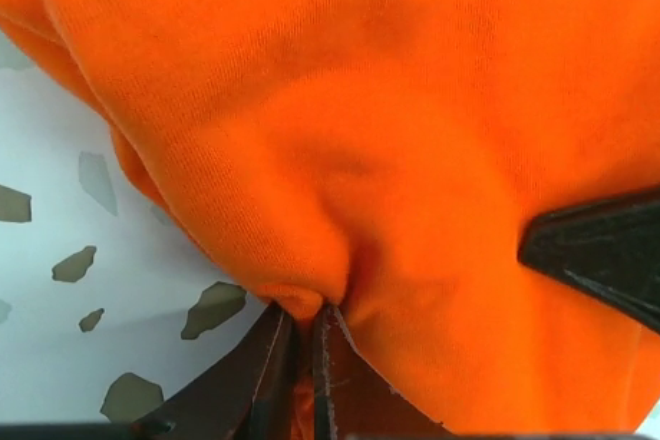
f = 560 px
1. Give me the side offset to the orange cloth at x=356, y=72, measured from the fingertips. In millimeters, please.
12 mm right.
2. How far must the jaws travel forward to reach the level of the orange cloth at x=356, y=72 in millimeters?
14 mm.
